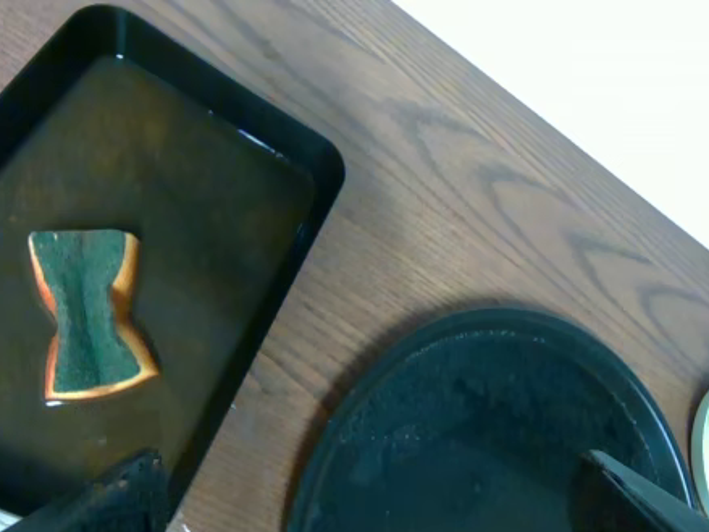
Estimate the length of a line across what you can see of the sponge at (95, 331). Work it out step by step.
Actual size: about 9.0 cm
Endpoints: (85, 232), (102, 396)
Size in pixels = sqrt((102 - 85)^2 + (396 - 232)^2) = 165 px
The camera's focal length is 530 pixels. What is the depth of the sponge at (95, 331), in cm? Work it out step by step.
Distance = focal length * actual size / size in pixels = 530 * 9.0 / 165 = 28.9 cm
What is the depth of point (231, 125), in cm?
36.9
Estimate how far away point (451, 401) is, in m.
0.39
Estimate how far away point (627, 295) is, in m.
0.50
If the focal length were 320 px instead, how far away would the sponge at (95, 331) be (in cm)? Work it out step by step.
Distance = focal length * actual size / size in pixels = 320 * 9.0 / 165 = 17.5 cm
